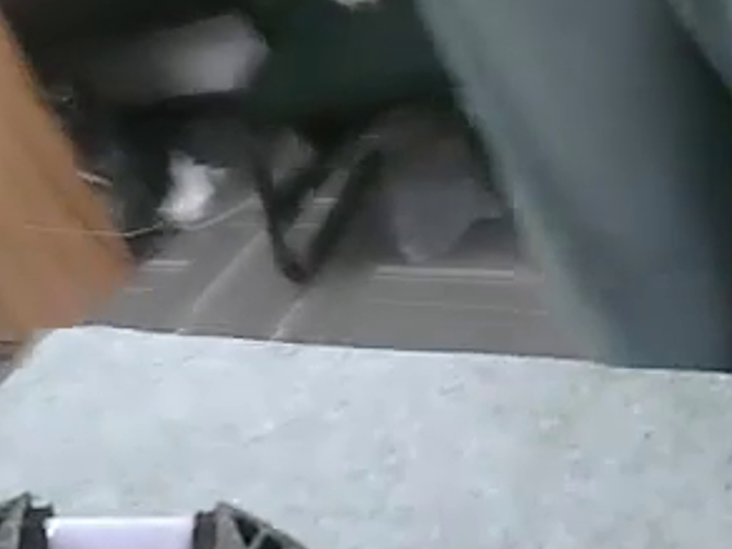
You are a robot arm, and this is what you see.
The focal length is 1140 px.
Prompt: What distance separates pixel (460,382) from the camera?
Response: 59.6cm

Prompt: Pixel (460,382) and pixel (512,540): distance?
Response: 11.4cm

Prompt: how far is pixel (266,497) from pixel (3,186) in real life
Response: 162.6cm

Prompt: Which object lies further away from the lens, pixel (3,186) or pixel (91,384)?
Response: Pixel (3,186)

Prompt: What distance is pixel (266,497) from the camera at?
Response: 57.2cm

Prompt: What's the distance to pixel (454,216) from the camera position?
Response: 193.3cm

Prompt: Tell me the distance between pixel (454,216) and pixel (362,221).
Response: 24.3cm

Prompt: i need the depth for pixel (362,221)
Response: 212.3cm

